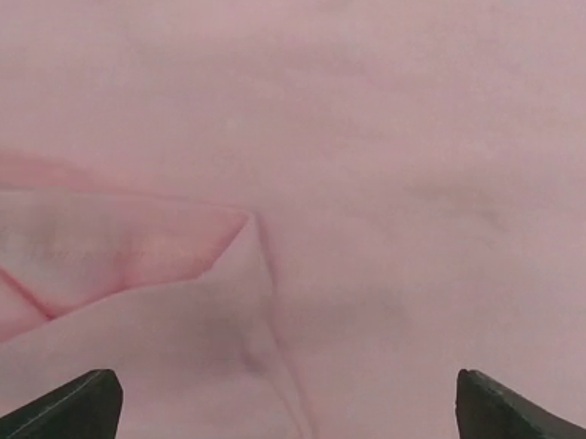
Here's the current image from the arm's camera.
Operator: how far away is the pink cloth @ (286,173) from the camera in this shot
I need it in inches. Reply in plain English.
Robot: The pink cloth @ (286,173) sits about 8.7 in away.
